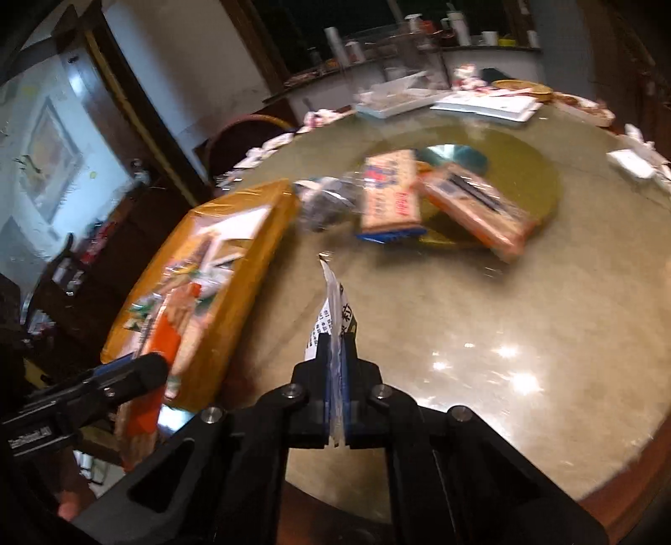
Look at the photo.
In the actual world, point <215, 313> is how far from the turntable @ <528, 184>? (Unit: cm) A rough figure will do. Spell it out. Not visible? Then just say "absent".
Thirty-eight centimetres.
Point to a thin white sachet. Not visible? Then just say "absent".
<333, 310>
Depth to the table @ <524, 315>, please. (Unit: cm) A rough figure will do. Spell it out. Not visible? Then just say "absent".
Eighteen centimetres.
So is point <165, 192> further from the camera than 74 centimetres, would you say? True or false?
True.
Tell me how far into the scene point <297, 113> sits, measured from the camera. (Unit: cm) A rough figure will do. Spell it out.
One hundred thirty-eight centimetres.
